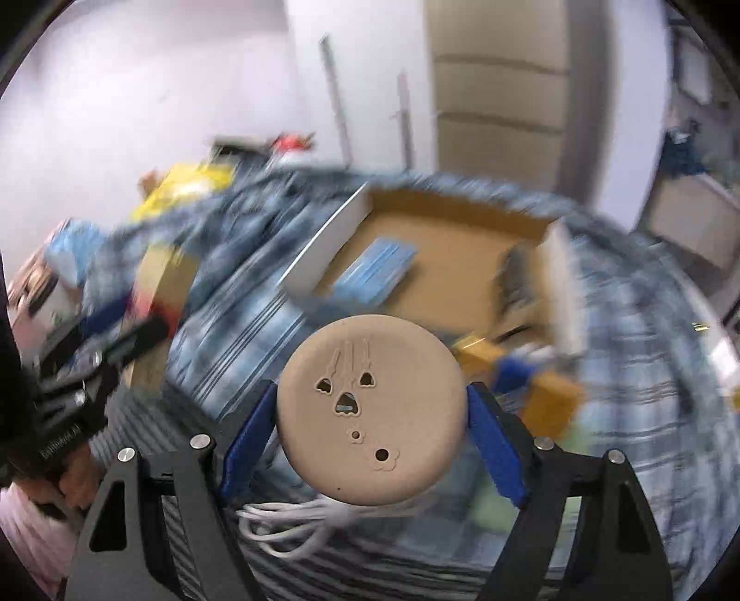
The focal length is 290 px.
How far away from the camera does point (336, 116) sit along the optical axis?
1.507 meters

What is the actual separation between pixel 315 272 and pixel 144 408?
20.2 cm

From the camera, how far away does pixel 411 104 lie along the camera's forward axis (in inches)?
42.83

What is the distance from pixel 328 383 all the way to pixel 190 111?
3006 mm

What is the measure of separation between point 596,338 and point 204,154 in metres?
3.123

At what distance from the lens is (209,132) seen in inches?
81.89

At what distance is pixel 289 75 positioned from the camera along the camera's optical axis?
226.9cm

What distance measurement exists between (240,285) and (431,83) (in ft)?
3.477

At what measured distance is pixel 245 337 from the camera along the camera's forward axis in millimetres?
250

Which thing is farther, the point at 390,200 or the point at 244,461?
the point at 390,200

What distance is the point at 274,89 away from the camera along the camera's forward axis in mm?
2299

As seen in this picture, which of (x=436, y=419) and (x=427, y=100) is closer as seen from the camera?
(x=436, y=419)

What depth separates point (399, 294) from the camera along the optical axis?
262mm

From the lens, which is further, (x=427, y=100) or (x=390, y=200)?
(x=427, y=100)

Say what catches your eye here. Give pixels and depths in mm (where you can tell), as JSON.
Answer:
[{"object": "coiled white cable", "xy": [296, 522]}, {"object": "round tan disc", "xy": [370, 408], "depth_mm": 98}, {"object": "blue packet", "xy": [374, 271], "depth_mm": 248}]

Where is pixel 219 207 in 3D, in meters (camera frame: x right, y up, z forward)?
(-0.240, 0.162, 0.389)

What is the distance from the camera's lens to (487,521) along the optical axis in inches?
4.89

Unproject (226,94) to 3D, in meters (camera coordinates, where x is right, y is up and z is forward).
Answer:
(-1.433, 2.163, 1.978)
